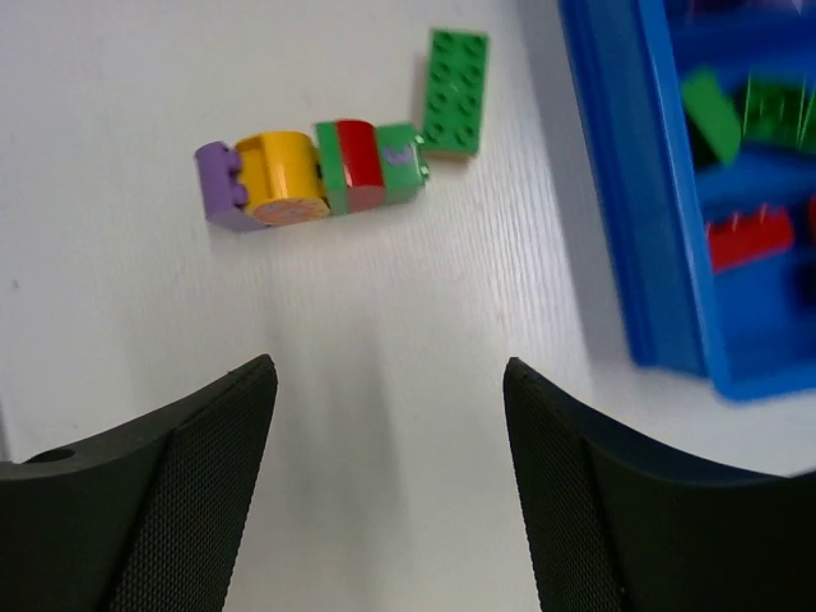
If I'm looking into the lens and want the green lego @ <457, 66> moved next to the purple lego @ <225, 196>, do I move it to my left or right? right
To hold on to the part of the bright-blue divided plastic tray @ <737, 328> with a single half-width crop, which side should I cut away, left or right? left
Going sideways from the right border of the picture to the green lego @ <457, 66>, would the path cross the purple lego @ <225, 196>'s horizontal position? no
